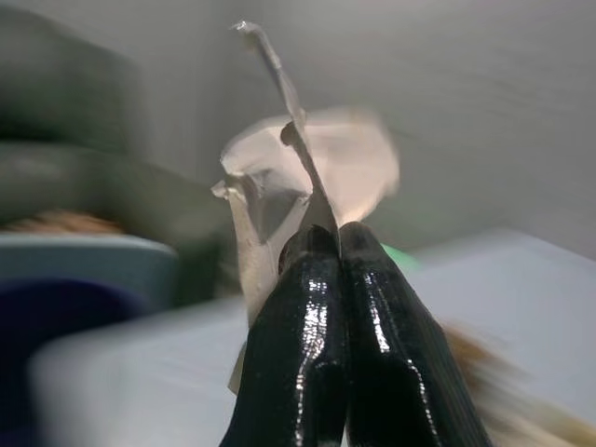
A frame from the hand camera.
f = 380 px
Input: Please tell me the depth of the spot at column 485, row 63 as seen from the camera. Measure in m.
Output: Estimated at 0.758m.
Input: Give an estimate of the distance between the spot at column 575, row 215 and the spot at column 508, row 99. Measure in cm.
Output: It comes to 25.9cm.
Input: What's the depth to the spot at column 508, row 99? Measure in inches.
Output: Maybe 29.3in.
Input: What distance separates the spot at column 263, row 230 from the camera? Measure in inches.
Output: The depth is 5.0in.
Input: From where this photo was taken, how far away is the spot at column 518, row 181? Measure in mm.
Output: I'd say 748mm.
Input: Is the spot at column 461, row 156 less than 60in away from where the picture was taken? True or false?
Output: true
